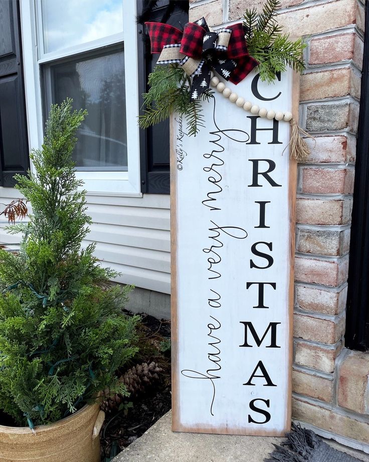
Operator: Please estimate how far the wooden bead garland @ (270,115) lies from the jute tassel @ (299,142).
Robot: 8.3cm
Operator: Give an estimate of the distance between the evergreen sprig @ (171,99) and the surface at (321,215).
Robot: 40.8cm
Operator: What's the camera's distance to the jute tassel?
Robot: 114.0cm
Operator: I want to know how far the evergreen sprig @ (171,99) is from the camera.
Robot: 120.3cm
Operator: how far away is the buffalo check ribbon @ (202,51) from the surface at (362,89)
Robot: 35.1cm
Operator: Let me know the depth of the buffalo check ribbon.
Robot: 113.1cm
